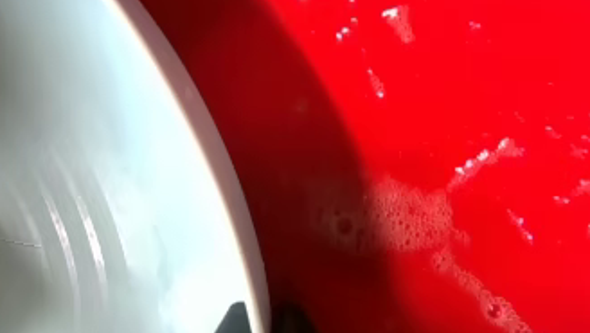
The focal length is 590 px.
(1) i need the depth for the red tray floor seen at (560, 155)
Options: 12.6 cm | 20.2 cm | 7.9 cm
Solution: 7.9 cm
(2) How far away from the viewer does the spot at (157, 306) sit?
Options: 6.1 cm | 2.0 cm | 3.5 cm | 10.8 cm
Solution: 10.8 cm
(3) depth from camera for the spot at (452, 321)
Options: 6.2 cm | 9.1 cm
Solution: 9.1 cm
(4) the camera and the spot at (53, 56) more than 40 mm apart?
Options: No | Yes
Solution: Yes
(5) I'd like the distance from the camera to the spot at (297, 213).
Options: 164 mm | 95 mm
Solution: 95 mm
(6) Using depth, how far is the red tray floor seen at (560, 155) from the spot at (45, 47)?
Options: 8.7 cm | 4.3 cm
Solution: 8.7 cm
